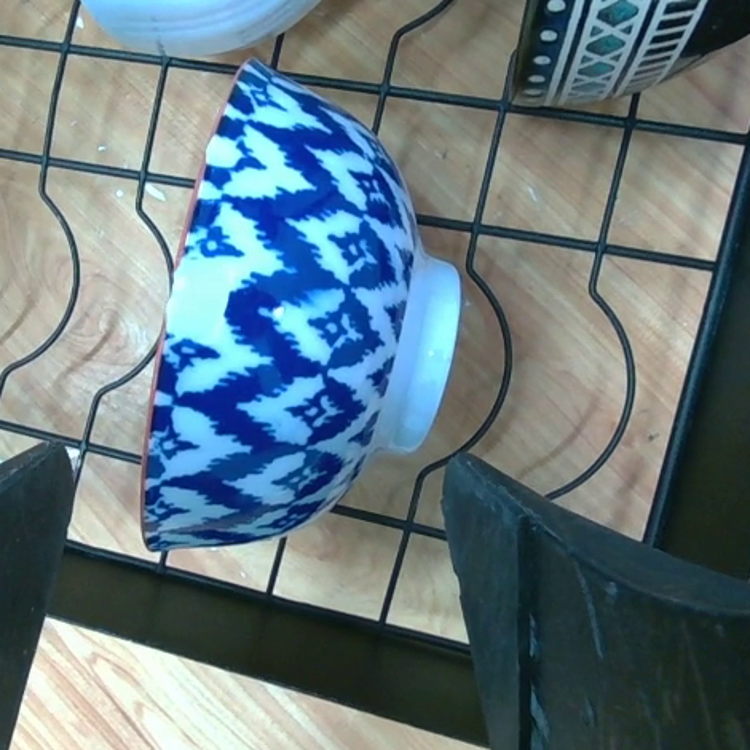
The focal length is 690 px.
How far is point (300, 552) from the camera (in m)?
0.23
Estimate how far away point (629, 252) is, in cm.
19.3
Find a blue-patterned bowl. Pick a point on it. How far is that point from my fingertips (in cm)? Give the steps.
Where the fingertips would meet: at (254, 462), depth ≈ 14.9 cm
Blue-patterned bowl: at (310, 335), depth ≈ 11.9 cm
Ahead = object depth - fingertip depth = 11.9 - 14.9 = -3.0 cm
Right of the fingertips ≈ 1.1 cm
Down from the fingertips ≈ -2.5 cm
Straight-line distance = √(ahead² + right² + down²) = √((-3.0)² + 1.1² + (-2.5)²) = 4.1 cm
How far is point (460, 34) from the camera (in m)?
0.22
